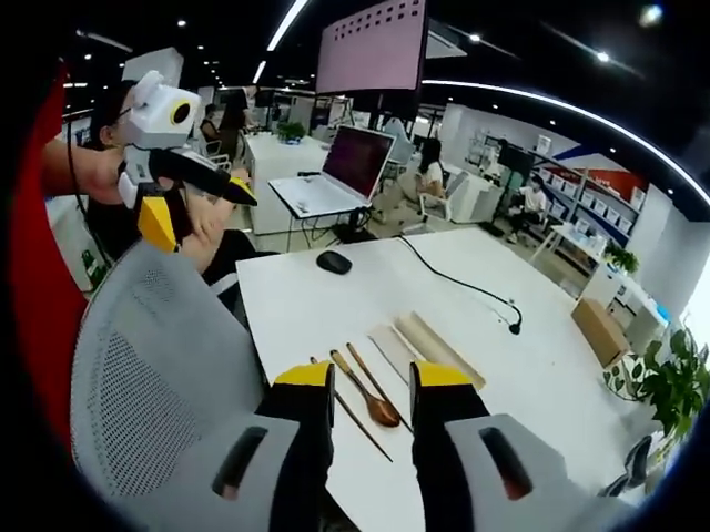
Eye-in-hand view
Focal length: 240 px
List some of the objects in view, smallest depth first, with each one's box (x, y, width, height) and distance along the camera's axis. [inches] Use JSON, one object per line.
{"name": "wooden spoon", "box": [331, 350, 69, 78], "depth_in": 12.8}
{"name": "black computer mouse", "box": [316, 250, 36, 25], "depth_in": 25.2}
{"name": "laptop", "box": [270, 125, 125, 92], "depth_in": 32.0}
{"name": "large display screen", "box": [323, 126, 71, 74], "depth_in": 32.0}
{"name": "green potted plant", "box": [277, 122, 29, 22], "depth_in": 106.1}

